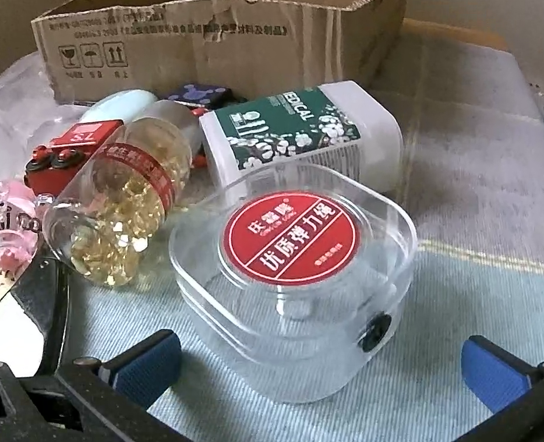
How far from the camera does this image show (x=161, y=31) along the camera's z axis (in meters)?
0.252

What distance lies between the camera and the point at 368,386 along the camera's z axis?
13.9 centimetres

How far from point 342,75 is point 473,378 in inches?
6.92

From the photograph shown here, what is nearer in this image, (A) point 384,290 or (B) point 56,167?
(A) point 384,290

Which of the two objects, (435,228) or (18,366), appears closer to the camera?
(18,366)

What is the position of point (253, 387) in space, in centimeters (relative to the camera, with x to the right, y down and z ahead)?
(-0.7, 5.7, 14.2)

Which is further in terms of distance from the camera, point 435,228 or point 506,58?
point 506,58

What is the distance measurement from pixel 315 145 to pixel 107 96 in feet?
0.573

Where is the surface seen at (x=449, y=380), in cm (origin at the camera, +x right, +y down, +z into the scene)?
(6.2, 5.7, 13.8)

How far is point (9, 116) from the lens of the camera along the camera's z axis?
32.7 cm

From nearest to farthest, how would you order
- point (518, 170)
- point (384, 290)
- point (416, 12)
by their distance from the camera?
point (384, 290) < point (518, 170) < point (416, 12)

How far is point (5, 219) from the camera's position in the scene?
7.14 inches

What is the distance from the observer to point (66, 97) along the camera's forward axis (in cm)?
32.0

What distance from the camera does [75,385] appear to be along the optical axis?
0.257 feet

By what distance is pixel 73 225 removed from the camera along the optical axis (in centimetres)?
16.5

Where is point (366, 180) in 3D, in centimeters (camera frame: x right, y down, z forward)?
(4.2, -1.8, 19.1)

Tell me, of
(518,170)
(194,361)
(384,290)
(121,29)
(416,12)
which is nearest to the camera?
(384,290)

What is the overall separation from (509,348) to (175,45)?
248 millimetres

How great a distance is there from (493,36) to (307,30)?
325 millimetres

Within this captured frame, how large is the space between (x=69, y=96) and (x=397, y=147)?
0.267 metres

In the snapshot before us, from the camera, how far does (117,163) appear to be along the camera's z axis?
0.173 metres

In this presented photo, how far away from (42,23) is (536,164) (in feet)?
1.192

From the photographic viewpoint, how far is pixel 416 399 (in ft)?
0.439
